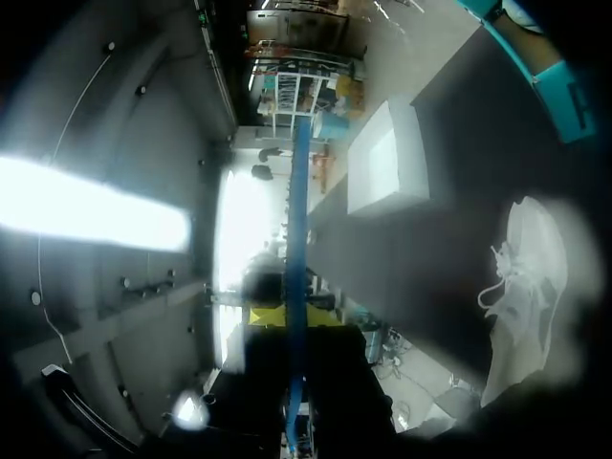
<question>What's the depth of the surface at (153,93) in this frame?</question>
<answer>I'd say 173.4 cm.</answer>
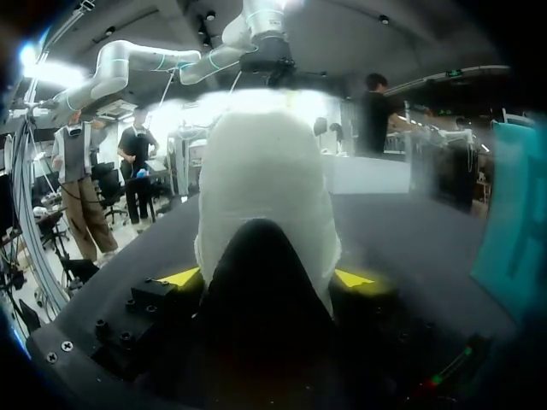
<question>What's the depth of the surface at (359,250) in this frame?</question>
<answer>I'd say 17.7 cm.</answer>
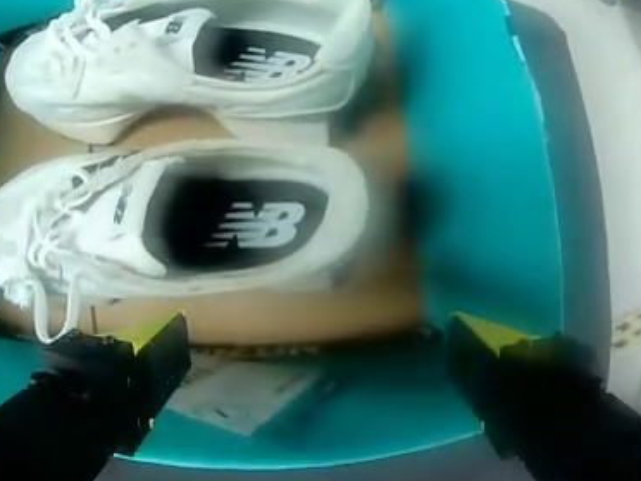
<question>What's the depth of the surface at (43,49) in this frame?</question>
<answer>I'd say 17.8 cm.</answer>
